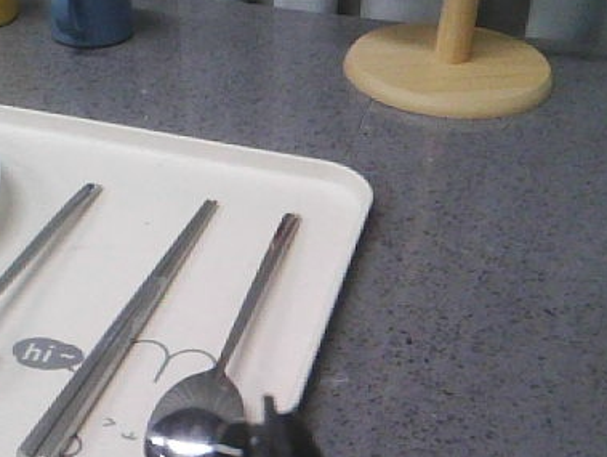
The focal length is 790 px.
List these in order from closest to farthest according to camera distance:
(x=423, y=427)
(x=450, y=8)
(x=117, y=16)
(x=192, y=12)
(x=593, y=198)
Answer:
(x=423, y=427) < (x=593, y=198) < (x=450, y=8) < (x=117, y=16) < (x=192, y=12)

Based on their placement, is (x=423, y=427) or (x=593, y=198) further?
(x=593, y=198)

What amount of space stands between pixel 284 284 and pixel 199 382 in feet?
0.280

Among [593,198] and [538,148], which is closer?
[593,198]

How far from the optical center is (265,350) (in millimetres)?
340

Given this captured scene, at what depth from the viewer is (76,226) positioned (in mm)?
409

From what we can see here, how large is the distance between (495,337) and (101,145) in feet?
0.853

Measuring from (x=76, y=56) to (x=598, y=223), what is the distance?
385 mm

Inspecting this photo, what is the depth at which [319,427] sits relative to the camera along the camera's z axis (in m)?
0.308

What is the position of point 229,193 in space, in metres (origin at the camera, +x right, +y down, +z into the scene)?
(-0.041, -0.020, 0.442)

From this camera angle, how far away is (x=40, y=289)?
1.197 ft

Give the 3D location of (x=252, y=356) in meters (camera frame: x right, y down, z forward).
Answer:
(-0.022, 0.055, 0.337)

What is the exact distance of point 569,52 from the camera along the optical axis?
0.642 m

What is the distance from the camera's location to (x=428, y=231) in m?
0.425

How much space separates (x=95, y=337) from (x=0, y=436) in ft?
0.205

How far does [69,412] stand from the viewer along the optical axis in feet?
0.987

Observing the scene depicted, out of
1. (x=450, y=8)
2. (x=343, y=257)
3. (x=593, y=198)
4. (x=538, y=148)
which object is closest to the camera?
(x=343, y=257)

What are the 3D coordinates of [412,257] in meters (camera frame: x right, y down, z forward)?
(0.055, 0.015, 0.405)

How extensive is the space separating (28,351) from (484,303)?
8.24 inches

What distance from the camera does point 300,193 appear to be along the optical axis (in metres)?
0.445

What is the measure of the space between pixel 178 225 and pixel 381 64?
0.767ft

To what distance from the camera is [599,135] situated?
0.527 meters

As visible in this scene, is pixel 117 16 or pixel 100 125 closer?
pixel 100 125
